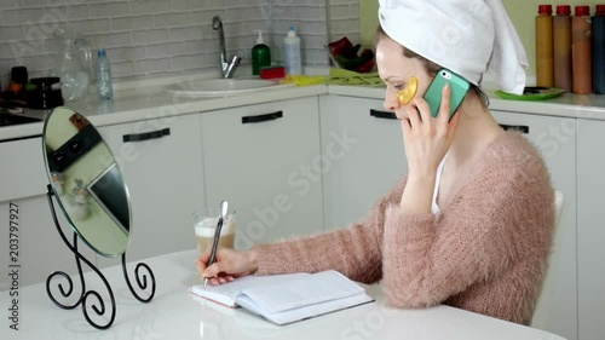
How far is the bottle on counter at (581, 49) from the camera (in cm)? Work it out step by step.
Edge pixels: (581, 5), (581, 94)
Real size ≈ 33.3 cm
Apparent size = 94 − 5 = 89 px
Focal length ≈ 1080 px
Depth = focal length × real size ÷ apparent size = 1080 × 33.3 ÷ 89 = 404.1 cm
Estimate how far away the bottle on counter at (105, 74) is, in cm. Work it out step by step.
Edge pixels: (101, 48), (105, 100)
Real size ≈ 22.4 cm
Apparent size = √((105 − 101)² + (100 − 48)²) = 52 px
Depth = focal length × real size ÷ apparent size = 1080 × 22.4 ÷ 52 = 465.2 cm
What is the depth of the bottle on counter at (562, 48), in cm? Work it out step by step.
Edge pixels: (561, 4), (562, 88)
Real size ≈ 32.1 cm
Apparent size = √((562 − 561)² + (88 − 4)²) = 84 px
Depth = focal length × real size ÷ apparent size = 1080 × 32.1 ÷ 84 = 412.7 cm
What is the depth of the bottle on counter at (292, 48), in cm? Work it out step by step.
Edge pixels: (291, 26), (293, 75)
Real size ≈ 23.1 cm
Apparent size = √((293 − 291)² + (75 − 26)²) = 49 px
Depth = focal length × real size ÷ apparent size = 1080 × 23.1 ÷ 49 = 509.1 cm
